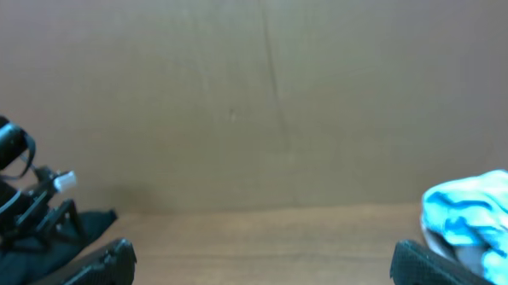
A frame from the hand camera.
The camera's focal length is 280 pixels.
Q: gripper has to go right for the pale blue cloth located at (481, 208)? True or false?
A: true
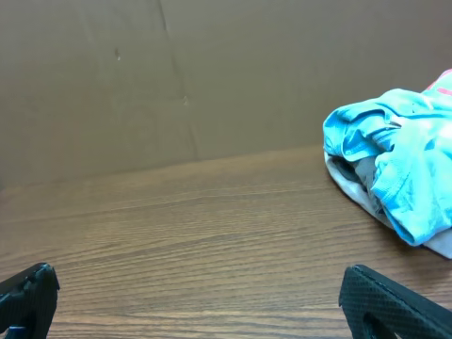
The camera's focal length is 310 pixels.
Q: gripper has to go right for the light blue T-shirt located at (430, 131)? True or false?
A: true
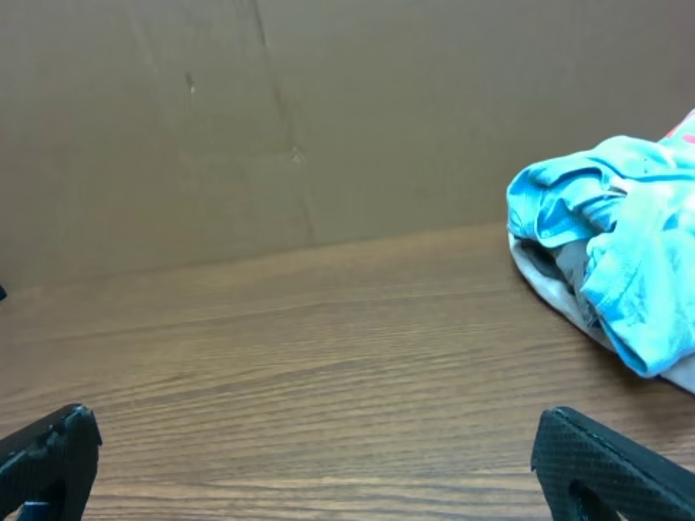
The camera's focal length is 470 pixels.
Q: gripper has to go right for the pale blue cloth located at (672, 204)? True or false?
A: true
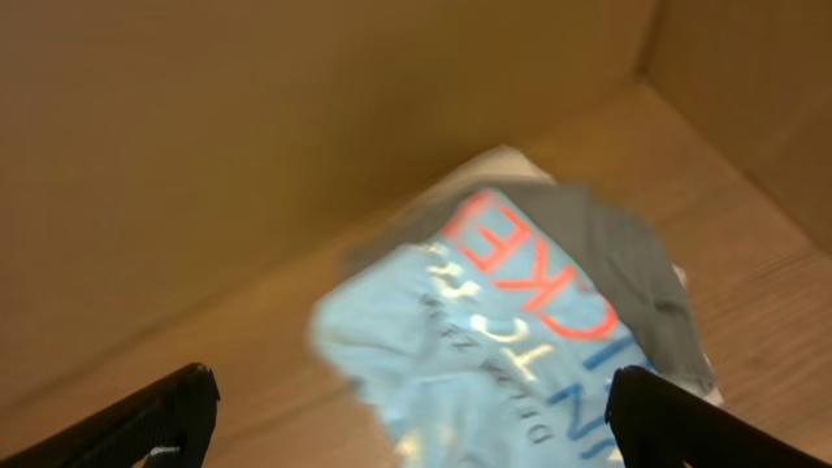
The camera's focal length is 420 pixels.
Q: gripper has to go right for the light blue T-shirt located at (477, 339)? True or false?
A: true
